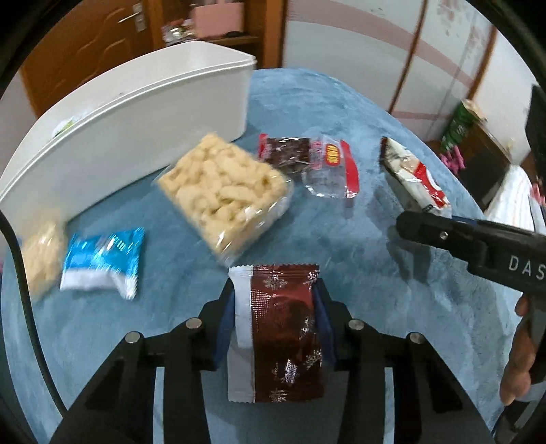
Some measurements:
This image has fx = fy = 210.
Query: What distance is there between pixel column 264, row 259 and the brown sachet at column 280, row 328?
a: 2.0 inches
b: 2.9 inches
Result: a
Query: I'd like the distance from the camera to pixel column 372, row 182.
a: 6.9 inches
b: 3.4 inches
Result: a
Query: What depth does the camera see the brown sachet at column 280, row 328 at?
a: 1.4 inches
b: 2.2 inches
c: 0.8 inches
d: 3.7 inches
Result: d
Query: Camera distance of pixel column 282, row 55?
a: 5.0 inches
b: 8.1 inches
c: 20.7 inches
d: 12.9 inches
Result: c
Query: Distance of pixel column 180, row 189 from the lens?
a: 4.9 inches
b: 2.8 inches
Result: a
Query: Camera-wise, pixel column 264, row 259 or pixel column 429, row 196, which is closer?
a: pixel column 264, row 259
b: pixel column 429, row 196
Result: b
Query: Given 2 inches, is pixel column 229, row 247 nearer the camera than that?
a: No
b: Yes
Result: a
